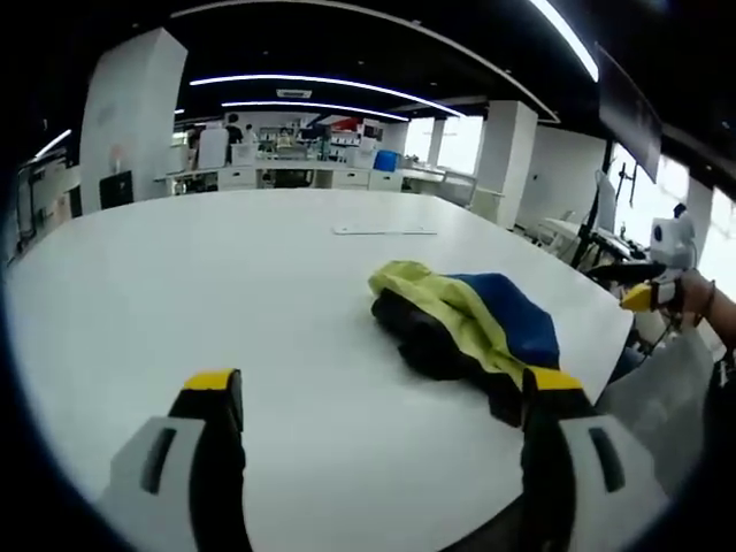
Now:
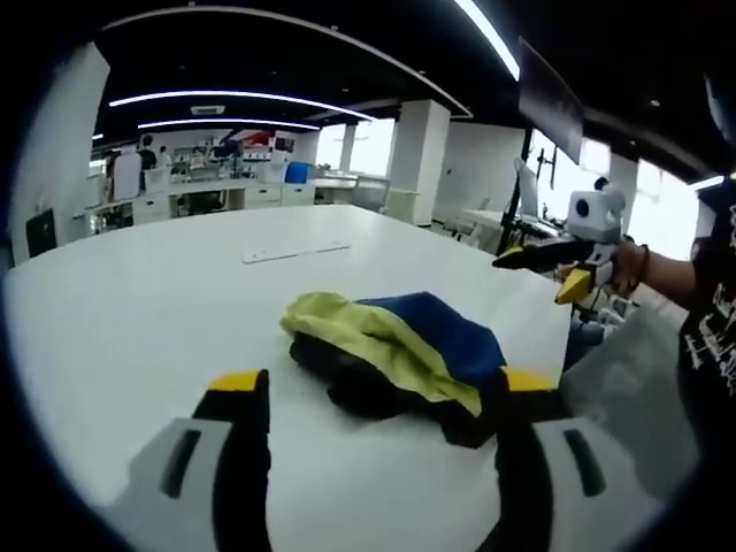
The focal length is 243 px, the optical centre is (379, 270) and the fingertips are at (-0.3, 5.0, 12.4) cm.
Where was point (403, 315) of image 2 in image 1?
[477, 289]
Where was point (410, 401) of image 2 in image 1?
[469, 368]
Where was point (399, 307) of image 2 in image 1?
[475, 282]
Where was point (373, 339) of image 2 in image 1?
[448, 307]
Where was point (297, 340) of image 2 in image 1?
[381, 298]
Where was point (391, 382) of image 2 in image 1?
[457, 345]
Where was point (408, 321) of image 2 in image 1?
[481, 295]
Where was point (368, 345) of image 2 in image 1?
[443, 310]
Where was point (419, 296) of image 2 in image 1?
[493, 276]
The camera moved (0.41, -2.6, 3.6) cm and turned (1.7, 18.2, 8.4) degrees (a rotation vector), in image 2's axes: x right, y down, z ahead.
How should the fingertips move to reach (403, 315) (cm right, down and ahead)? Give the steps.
Same point in image 1: (477, 289)
Lens distortion: small
Corrected for the turn = (477, 289) rotated by (-1.7, -18.2, -8.4) degrees = (397, 287)
Parallax in y = 287 − 315 = -28 px
Pixels from centre = 287 − 270 = 17 px
Depth = (focal length × move down − pixels from centre × move ahead) ÷ parallax = (243 × (-2.6) − 17 × 3.6) ÷ (-28) = (-631.8 − 61.2) ÷ (-28) = -693 ÷ (-28) = 24.8 cm
Right of the camera = (x − centre x) × depth ÷ focal length = (403 − 379) × 24.8 ÷ 243 = 2.4 cm
Down from the camera = (y − centre y) × depth ÷ focal length = (315 − 270) × 24.8 ÷ 243 = 4.6 cm
From the fingertips = (right, down, depth) − fingertips = (2.4, 4.6, 24.8) − (-0.3, 5.0, 12.4) = (2.7, -0.4, 12.4) cm
If I closed now, would that point be between the fingertips? no
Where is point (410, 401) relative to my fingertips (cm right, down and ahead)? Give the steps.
Same point in image 1: (469, 368)
Lens distortion: too large to triangulate
Depth by eye ≈ 20.7 cm
Right of the camera ≈ 3.1 cm
Down from the camera ≈ 12.6 cm
From the fingertips = (right, down, depth) − fingertips = (3.1, 12.6, 20.7) − (-0.3, 5.0, 12.4) = (3.4, 7.6, 8.3) cm
If I closed now, would that point be between the fingertips? no
